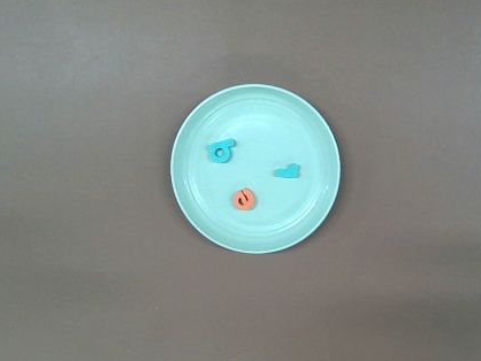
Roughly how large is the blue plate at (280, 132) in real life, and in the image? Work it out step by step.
Actual size ≈ 19.9 cm
Edges: (170, 168), (340, 168)
Apparent size = 340 - 170 = 170 px
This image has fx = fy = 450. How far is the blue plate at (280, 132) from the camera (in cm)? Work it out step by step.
Depth = focal length × actual size / apparent size = 450 × 19.9 / 170 = 52.7 cm
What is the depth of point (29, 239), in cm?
57.7
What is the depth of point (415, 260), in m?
0.56
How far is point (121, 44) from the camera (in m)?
0.52
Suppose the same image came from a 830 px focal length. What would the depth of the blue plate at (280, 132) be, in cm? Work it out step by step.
Depth = focal length × actual size / apparent size = 830 × 19.9 / 170 = 97.2 cm
